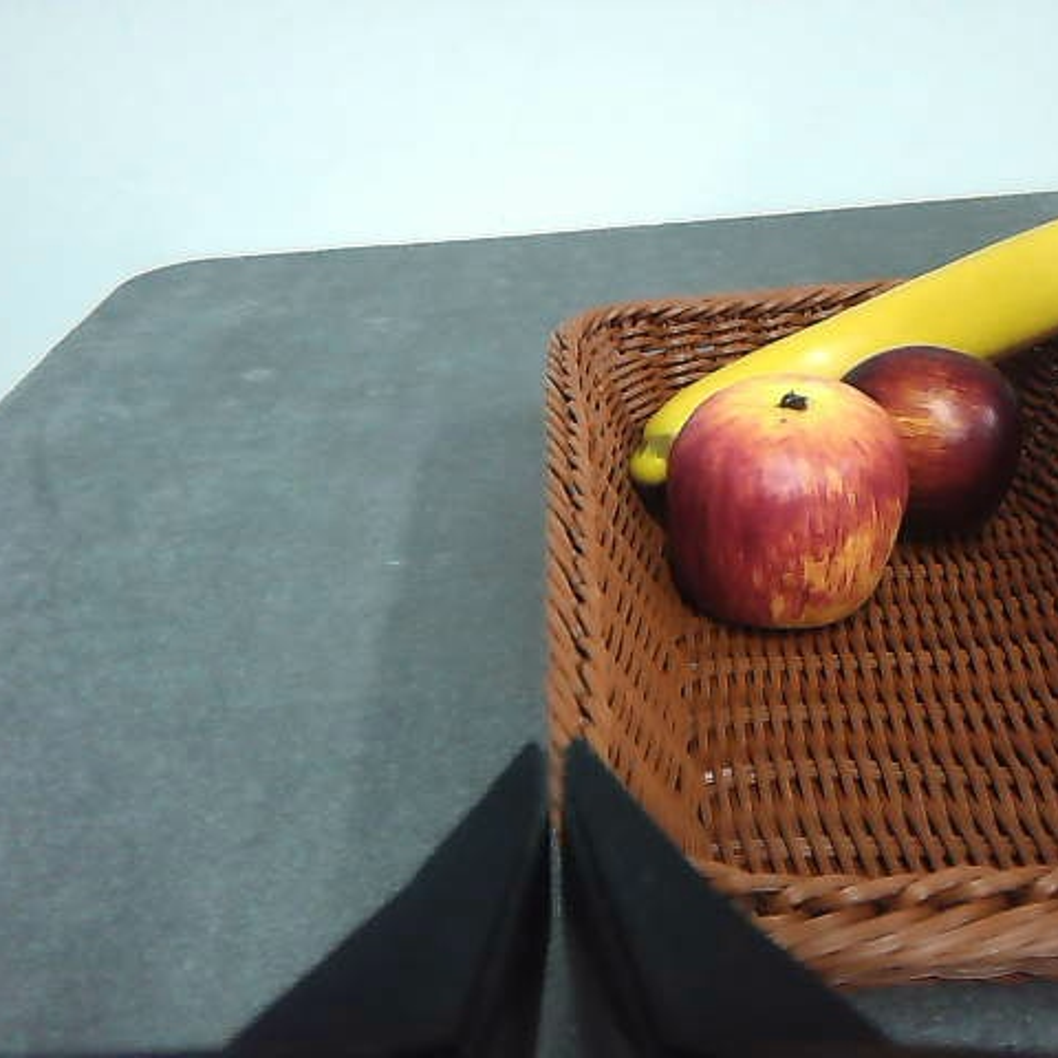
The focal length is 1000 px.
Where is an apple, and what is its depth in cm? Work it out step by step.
Location: (787, 468)
Edge pixels: (786, 375), (786, 627)
Span in the image = 627 - 375 = 252 px
Real span ≈ 7.4 cm
Depth = focal length * real span / span in the image = 1000 * 7.4 / 252 = 29.4 cm
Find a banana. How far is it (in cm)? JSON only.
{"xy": [1052, 276], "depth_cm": 33.3}
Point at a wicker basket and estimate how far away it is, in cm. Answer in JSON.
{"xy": [977, 776], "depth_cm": 25.7}
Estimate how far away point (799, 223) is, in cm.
68.1
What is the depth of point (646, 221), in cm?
70.0
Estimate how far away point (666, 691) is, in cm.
27.2
